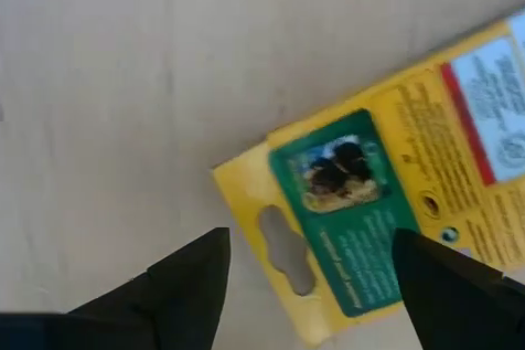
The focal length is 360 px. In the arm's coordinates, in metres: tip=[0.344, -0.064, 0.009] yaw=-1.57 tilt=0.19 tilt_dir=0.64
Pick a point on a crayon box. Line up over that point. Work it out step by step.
Crayon box: pixel (440, 168)
Where the gripper would land: (311, 233)
Offset right in the picture ≈ 0.038 m
Offset up in the picture ≈ 0.024 m
Picture right, in the arm's axes = (cos(yaw), sin(yaw)) = (cos(-1.57), sin(-1.57)) = (0.001, -1.000)
Picture up, in the arm's axes = (-sin(yaw), cos(yaw)) = (1.000, 0.001)
Move = offset right · picture right + offset up · picture up = 0.038 · (0.001, -1.000) + 0.024 · (1.000, 0.001) = (0.024, -0.038) m
Goal = tip + move = (0.344, -0.064) + (0.024, -0.038) = (0.368, -0.102) m
Length of the move = √(0.024² + (-0.038)²) = 0.045 m
Already lined up (within 0.02 m)? 0.045 ≥ 0.02, so no
